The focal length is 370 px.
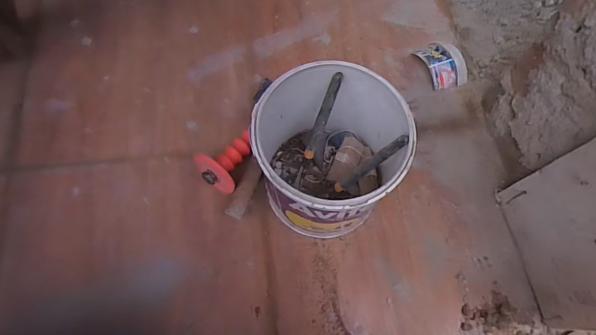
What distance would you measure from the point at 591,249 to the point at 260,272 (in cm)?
41.3

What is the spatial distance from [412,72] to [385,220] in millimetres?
275

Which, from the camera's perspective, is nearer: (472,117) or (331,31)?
(472,117)

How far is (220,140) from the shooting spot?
0.592 metres

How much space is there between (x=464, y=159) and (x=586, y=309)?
254 millimetres

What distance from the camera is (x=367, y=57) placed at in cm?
66.7

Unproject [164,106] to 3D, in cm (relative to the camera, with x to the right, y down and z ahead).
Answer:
(-22.4, -10.2, 61.3)

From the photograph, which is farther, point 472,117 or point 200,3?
point 200,3

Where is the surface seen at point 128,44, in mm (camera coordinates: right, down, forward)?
(-305, -220, 657)

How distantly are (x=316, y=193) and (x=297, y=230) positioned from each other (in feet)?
0.218

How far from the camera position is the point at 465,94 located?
63.5cm

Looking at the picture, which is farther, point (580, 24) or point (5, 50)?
point (5, 50)

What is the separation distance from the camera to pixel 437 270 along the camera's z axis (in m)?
0.540

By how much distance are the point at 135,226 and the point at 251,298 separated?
0.219 m

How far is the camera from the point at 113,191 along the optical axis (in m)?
0.565

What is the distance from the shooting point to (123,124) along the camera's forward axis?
60.4cm

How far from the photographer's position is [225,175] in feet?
1.732

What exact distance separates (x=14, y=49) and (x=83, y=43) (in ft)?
0.373

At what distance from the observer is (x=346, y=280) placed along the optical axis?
0.530 meters

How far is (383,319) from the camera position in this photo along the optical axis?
516 millimetres

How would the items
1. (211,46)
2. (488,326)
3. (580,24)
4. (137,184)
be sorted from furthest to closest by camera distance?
(211,46) > (137,184) > (488,326) > (580,24)

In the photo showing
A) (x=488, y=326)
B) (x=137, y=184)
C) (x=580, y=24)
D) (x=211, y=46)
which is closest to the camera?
(x=580, y=24)

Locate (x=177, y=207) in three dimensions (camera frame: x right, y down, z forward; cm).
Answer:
(-18.6, 6.2, 56.6)
